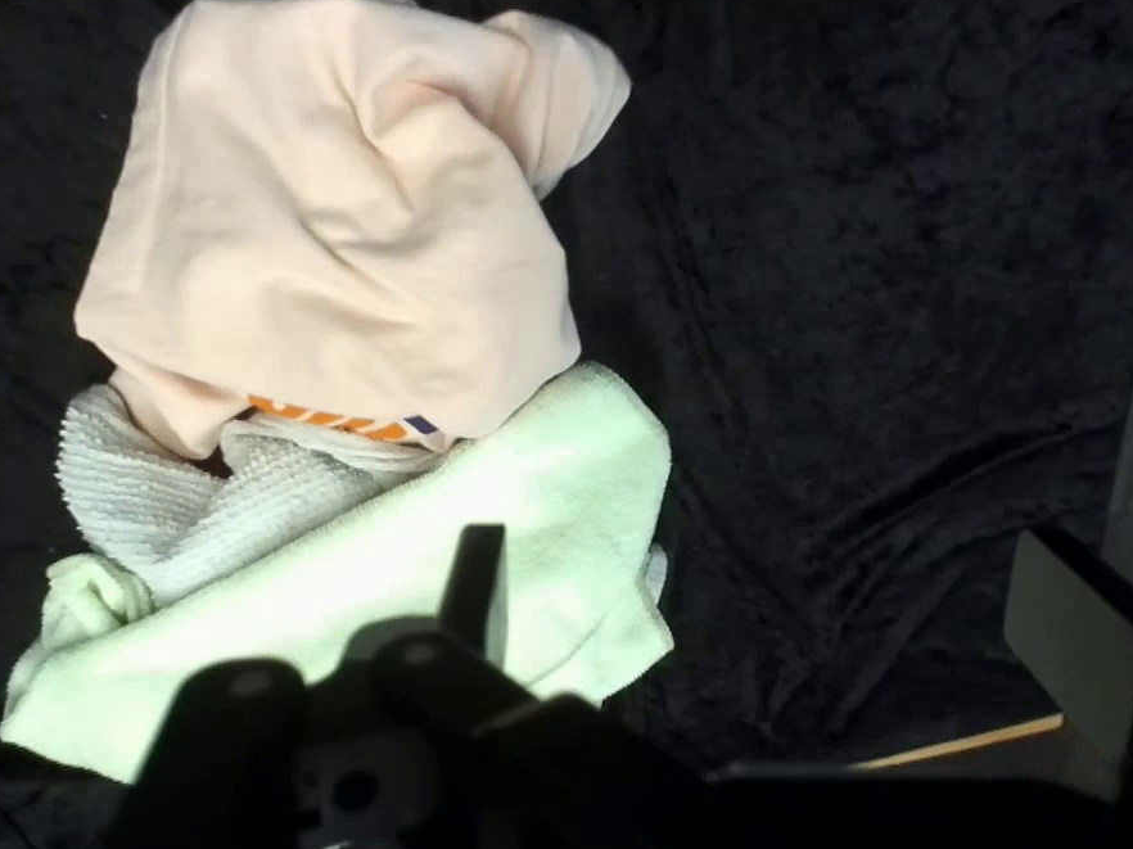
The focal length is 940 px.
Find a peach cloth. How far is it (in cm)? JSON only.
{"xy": [326, 271], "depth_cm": 34.4}
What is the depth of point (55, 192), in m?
0.382
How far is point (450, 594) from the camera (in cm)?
13.3
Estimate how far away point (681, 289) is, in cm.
44.3
